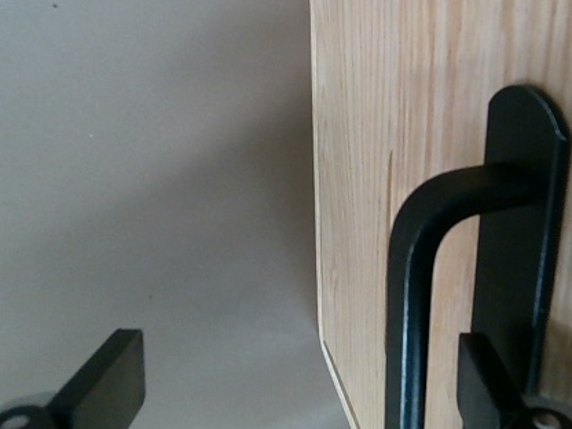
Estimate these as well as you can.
Question: Does the black bar handle seen at x=422, y=286 appear on the left or right relative to the tool tip?
Answer: right

Question: depth from camera for the black bar handle seen at x=422, y=286
Measure in meters.
Answer: ~0.122 meters

